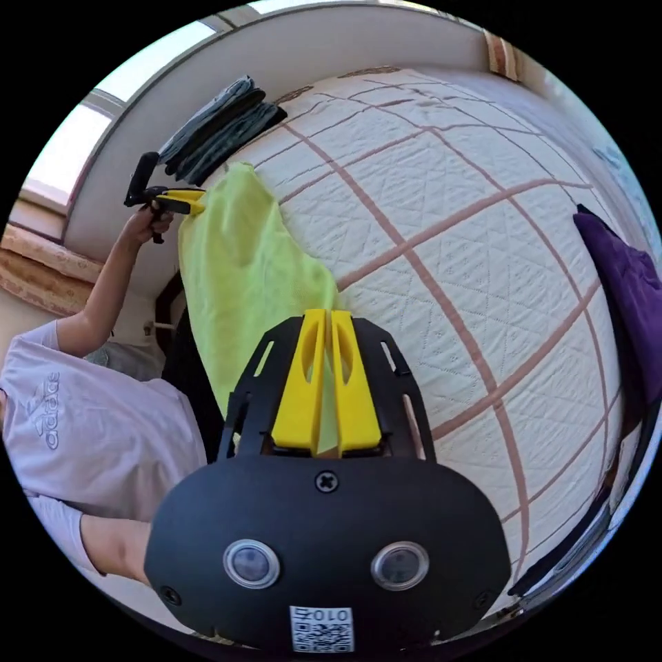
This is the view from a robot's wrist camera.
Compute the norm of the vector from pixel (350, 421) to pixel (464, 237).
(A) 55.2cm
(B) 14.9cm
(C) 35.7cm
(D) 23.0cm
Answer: D
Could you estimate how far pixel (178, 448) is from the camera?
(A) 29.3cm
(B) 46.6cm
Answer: A
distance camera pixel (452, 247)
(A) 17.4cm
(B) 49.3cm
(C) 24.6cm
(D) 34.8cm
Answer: A
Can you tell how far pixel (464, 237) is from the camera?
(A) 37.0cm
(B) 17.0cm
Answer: B
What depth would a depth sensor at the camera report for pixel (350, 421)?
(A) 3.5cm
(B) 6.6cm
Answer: B
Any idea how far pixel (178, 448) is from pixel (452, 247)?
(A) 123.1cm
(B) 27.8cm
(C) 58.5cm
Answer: C
